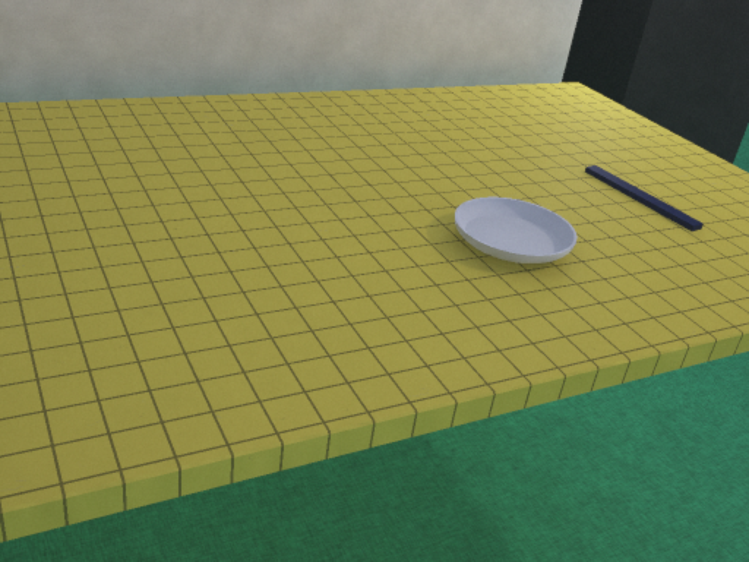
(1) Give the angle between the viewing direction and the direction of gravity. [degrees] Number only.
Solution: 59
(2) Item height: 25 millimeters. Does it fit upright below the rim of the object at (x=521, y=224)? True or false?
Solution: false
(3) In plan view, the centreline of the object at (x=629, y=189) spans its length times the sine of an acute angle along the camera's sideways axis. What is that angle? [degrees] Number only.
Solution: 38
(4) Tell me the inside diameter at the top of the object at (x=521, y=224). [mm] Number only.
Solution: 135
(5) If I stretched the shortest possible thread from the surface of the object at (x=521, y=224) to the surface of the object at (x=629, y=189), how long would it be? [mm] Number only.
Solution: 182
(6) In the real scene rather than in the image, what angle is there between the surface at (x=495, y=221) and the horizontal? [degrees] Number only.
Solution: 1
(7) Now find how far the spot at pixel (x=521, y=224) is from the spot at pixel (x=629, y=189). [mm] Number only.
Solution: 222
